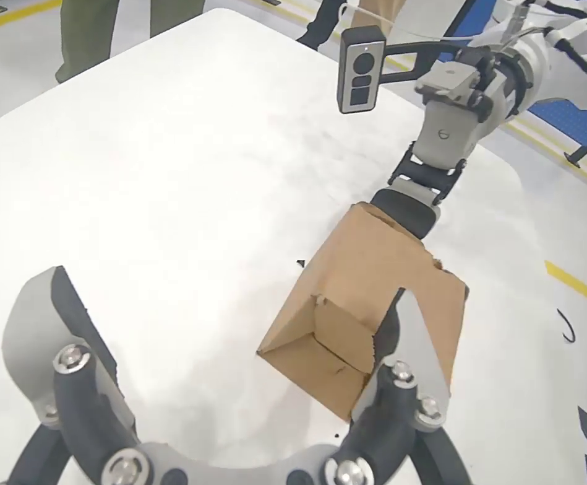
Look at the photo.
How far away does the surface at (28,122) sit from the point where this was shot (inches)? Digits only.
8.8
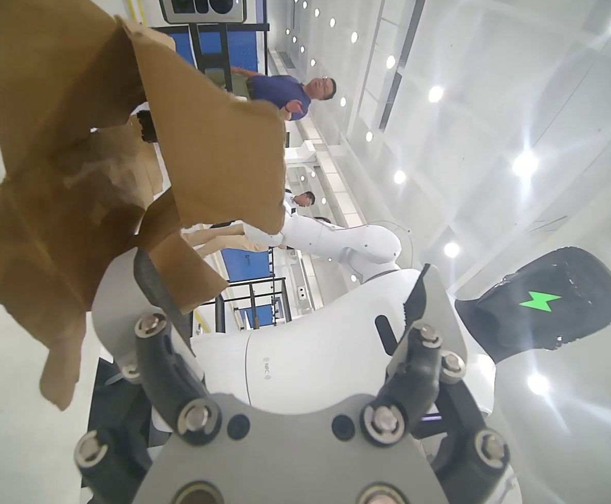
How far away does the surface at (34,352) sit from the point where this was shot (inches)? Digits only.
8.6
